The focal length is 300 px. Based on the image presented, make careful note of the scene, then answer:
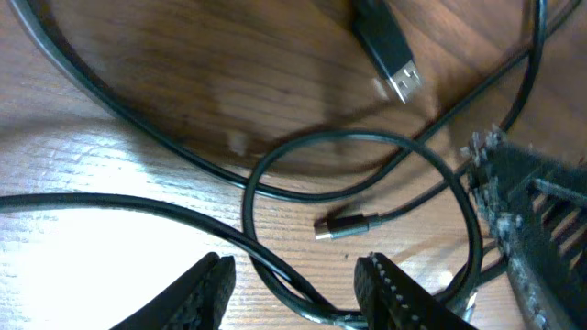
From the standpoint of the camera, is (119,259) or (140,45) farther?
(119,259)

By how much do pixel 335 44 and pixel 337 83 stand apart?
1.5 centimetres

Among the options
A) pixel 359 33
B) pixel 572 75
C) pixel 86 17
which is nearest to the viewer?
pixel 86 17

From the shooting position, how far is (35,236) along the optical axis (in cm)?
10.4

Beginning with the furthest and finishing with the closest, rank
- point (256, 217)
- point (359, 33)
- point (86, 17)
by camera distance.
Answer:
1. point (256, 217)
2. point (359, 33)
3. point (86, 17)

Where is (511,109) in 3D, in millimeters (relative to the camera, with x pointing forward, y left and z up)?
(152, -111, 29)

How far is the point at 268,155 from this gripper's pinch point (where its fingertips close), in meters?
0.046

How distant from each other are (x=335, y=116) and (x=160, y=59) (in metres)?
0.069

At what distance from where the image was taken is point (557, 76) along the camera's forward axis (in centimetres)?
16.3

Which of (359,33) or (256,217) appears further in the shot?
(256,217)

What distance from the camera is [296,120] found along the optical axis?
12.0 cm

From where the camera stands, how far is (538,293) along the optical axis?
93mm

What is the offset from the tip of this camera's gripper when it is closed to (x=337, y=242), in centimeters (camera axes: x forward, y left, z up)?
(5.9, -2.3, -0.6)

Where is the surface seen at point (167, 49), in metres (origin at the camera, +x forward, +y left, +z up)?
(0.096, 0.041, 0.038)

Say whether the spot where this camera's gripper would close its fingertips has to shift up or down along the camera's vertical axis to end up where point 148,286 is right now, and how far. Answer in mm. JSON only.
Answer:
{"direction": "down", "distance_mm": 18}

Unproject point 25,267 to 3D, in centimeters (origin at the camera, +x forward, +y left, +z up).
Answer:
(10.6, 9.7, -3.7)

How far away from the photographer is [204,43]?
99 millimetres

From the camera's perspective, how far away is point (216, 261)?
9.0 cm

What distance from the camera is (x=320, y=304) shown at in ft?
0.324

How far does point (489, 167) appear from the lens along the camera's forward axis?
0.332 ft

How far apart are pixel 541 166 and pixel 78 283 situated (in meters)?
0.174

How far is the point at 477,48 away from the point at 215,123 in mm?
124

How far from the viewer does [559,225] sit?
96 mm

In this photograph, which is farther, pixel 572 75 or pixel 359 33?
pixel 572 75

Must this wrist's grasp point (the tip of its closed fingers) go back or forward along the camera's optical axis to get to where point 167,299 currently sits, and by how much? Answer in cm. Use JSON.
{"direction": "back", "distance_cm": 3.0}

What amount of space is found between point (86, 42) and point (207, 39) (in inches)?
1.39

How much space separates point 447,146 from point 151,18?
143mm
